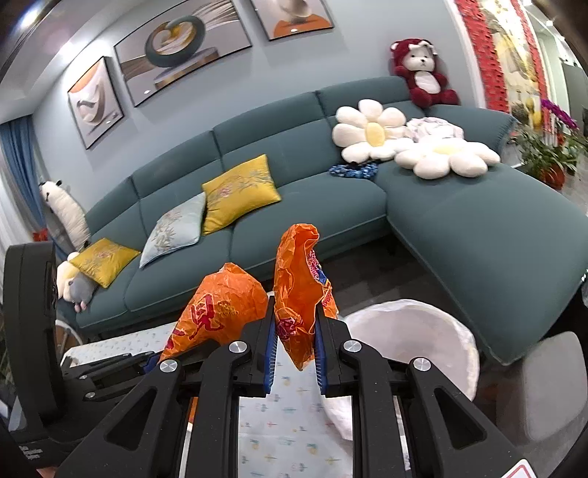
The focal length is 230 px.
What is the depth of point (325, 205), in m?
0.929
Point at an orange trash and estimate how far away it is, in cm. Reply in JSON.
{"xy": [301, 284], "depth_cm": 11.8}
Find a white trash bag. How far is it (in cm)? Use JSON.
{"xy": [405, 329], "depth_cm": 39.1}
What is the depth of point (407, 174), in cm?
88.2
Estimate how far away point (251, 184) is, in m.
1.092
